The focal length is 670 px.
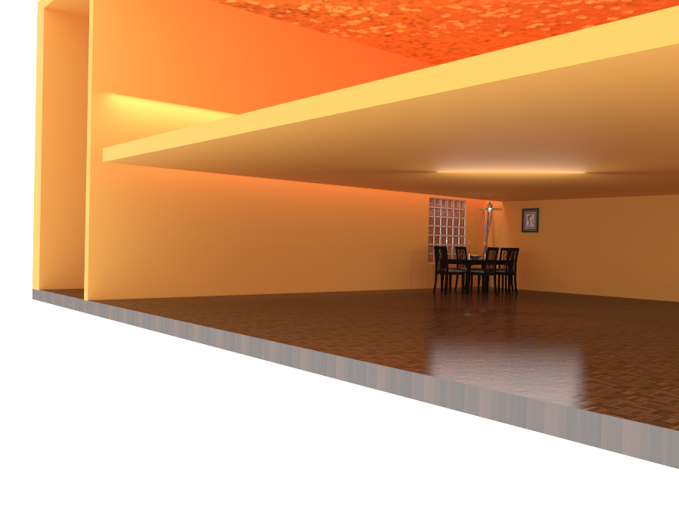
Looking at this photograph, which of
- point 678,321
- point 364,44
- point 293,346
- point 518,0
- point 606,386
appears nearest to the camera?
point 606,386

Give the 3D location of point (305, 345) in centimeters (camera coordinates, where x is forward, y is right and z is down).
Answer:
(519, -26, 70)

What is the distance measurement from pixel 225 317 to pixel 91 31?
4.24 meters

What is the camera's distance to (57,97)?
10.1 metres

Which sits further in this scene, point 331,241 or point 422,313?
point 331,241

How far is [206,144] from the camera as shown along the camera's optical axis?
6.42 metres

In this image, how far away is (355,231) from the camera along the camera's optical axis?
1138 cm

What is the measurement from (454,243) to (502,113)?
8554mm

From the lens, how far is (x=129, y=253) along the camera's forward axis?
885cm

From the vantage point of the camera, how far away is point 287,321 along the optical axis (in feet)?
22.2

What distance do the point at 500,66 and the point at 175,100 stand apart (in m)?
6.43

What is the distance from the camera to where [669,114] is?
4.50 m

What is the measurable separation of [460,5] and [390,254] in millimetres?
4375

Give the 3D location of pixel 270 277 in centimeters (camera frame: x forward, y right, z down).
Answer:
(1029, -106, 36)

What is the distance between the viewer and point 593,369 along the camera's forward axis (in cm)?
442

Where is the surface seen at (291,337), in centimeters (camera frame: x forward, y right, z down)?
(558, -40, 69)

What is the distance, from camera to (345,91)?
4.70m

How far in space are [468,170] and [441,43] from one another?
4041 millimetres

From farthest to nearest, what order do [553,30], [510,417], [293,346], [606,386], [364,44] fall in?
1. [364,44]
2. [553,30]
3. [293,346]
4. [606,386]
5. [510,417]

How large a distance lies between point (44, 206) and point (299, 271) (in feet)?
13.0

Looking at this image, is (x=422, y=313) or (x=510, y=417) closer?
(x=510, y=417)

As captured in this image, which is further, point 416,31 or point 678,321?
point 416,31

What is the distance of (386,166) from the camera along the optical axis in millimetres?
7823
